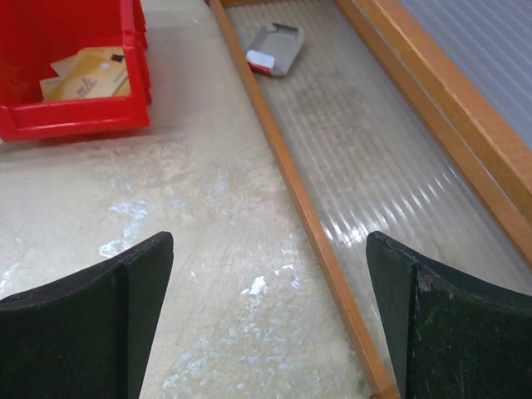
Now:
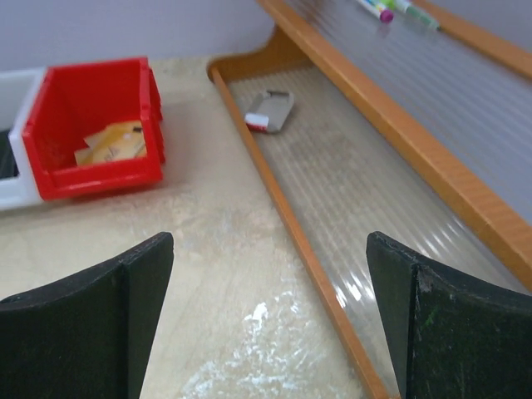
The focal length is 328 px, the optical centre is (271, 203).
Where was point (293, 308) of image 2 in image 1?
[293, 284]
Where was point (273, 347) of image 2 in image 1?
[271, 325]
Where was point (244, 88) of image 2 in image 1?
[245, 16]
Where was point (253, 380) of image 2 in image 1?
[250, 359]
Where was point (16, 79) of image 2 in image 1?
out of view
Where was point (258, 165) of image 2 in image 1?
[262, 116]
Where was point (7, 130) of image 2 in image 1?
out of view
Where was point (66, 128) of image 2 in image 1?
[27, 49]
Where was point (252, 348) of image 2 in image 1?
[249, 325]
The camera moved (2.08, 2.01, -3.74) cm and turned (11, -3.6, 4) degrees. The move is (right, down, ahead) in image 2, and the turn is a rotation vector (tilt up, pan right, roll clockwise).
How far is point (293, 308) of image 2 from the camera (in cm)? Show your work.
Match in image 1: (293, 284)
Lens distortion: small
Without the rotation = (293, 284) rotated by (-11, 3.6, -4) degrees = (325, 353)
Parallax in y = 353 - 308 = 45 px
Pixels from centre = 353 - 203 = 150 px
Depth = (focal length * move down - pixels from centre * move ahead) / parallax = (328 * 2.01 - 150 * (-3.74)) / 45 = (659.28 - (-561)) / 45 = 1220.28 / 45 = 27.1 cm
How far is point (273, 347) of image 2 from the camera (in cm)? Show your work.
Match in image 1: (271, 325)
Lens distortion: small
Without the rotation = (271, 325) rotated by (-11, 3.6, -4) degrees = (304, 403)
Parallax in y = 403 - 347 = 56 px
Pixels from centre = 403 - 203 = 200 px
Depth = (focal length * move down - pixels from centre * move ahead) / parallax = (328 * 2.01 - 200 * (-3.74)) / 56 = (659.28 - (-748)) / 56 = 1407.28 / 56 = 25.1 cm
